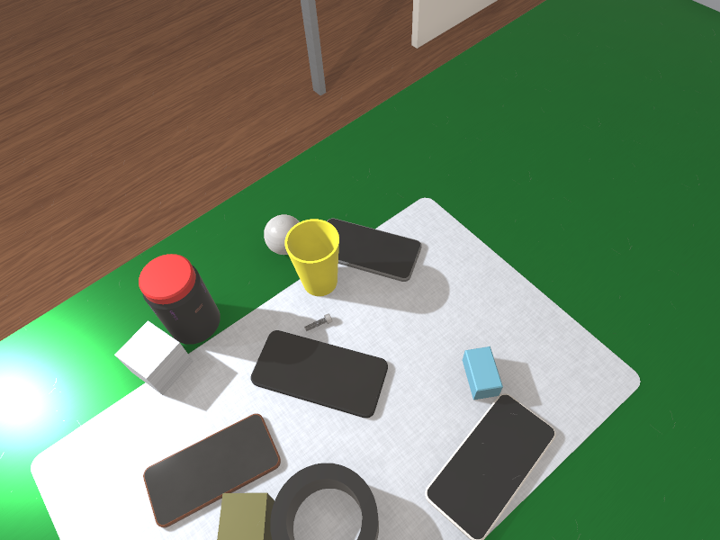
Input: Please tell me the depth of the block located at (481, 373) as seen from the camera. Give it in cm. Return JSON.
Output: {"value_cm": 63.2}
Input: How much distance separates the camera from the phone located at (490, 466)? Give it in cm. Return JSON.
Output: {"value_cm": 59.7}
Input: How far off is the cup located at (313, 247) from whoever took this picture? Give it in cm. Return JSON.
Output: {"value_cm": 72.4}
Input: How far into the scene is point (375, 506), counting from the camera? Give it in cm. Return JSON.
Output: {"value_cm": 54.3}
Input: How far does the camera sit from the cube located at (155, 357)? Give it in cm. Return JSON.
Output: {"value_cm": 63.7}
Input: How much distance lies between point (357, 49) and the cup located at (313, 247), point to point? Give it in cm. Return JSON.
Output: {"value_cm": 196.6}
Input: I'd like to know the distance between the block located at (481, 373) and the cube located at (155, 357). Give it in cm. Return JSON.
Output: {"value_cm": 38.5}
Input: how much further is point (196, 165) than point (544, 240) from the cam
Give it in cm. Return JSON.
Output: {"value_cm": 131.4}
